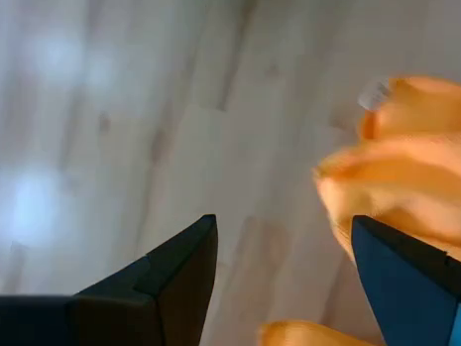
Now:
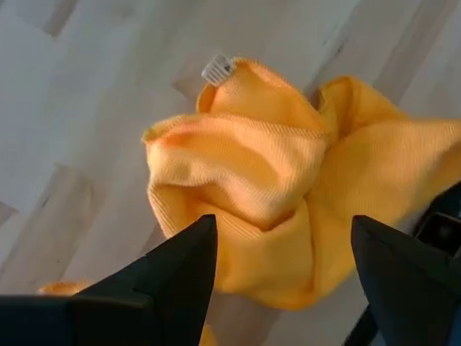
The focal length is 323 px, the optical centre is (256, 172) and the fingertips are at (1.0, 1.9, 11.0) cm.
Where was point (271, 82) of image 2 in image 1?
[436, 90]
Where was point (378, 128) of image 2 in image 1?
out of view
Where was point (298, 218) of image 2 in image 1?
out of view
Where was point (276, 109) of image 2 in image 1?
[448, 116]
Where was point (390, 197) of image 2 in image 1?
out of view
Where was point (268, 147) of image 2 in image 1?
[454, 158]
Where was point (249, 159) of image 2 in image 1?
[434, 176]
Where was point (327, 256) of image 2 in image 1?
out of view
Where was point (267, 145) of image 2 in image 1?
[452, 156]
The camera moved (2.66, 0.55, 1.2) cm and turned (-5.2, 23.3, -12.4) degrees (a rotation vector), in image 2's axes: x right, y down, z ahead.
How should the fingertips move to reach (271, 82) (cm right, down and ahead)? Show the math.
Same point in image 1: (436, 90)
Lens distortion: small, but there's too little parallax to triangulate reliably
Estimated depth ≈ 22.4 cm
Right of the camera = (x - centre x) * depth / focal length = (271 - 256) * 22.4 / 323 = 1.0 cm
Down from the camera = (y - centre y) * depth / focal length = (82 - 172) * 22.4 / 323 = -6.2 cm
Offset = (right, down, depth) - fingertips = (1.0, -6.2, 22.4) - (1.0, 1.9, 11.0) = (0.0, -8.1, 11.4) cm
Would closing now pinch that exact spot? no
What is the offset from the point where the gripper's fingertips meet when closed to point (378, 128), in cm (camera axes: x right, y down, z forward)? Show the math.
Same point in image 1: out of view, so can't triangulate
Estimated depth ≈ 22.3 cm
Right of the camera = (x - centre x) * depth / focal length = (378 - 256) * 22.3 / 323 = 8.4 cm
Down from the camera = (y - centre y) * depth / focal length = (128 - 172) * 22.3 / 323 = -3.0 cm
Offset = (right, down, depth) - fingertips = (8.4, -3.0, 22.3) - (1.0, 1.9, 11.0) = (7.4, -4.9, 11.3) cm
Would closing now pinch that exact spot? no
